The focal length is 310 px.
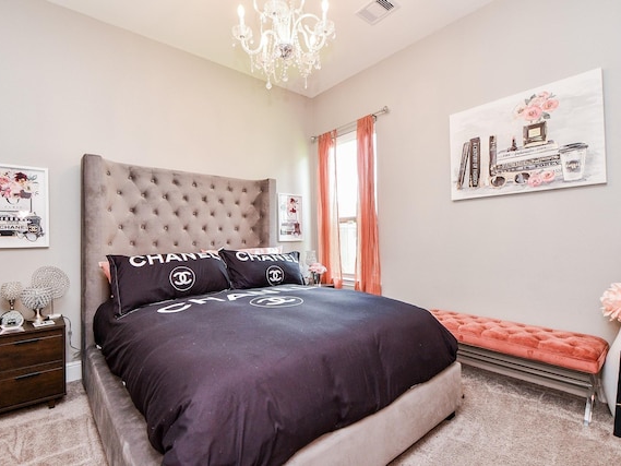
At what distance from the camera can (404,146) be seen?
3.28 m

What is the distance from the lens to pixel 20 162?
226 centimetres

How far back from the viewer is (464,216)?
9.36ft

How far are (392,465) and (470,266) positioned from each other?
1.83 meters

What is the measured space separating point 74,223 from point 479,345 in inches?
129

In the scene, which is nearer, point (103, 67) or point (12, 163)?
point (12, 163)

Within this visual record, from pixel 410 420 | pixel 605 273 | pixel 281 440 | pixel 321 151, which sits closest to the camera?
pixel 281 440

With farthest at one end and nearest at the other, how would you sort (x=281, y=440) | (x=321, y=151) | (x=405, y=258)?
(x=321, y=151)
(x=405, y=258)
(x=281, y=440)

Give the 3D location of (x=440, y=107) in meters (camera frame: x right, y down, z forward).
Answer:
(1.21, -1.18, 2.99)

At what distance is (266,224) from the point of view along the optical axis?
356 cm

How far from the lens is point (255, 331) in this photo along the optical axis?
1.41 metres

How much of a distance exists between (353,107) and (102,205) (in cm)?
285

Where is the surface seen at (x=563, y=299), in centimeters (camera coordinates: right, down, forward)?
(181, 48, 232)

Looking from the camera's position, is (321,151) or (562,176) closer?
(562,176)

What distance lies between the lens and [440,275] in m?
3.02

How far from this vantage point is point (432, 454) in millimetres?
1605

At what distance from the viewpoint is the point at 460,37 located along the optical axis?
9.33ft

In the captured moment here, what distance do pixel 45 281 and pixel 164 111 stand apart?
1796mm

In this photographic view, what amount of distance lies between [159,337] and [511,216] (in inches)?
104

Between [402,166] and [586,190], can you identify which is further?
[402,166]

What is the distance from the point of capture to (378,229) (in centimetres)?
349

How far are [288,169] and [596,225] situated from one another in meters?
3.00

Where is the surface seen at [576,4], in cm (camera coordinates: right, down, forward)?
(185, -159, 226)
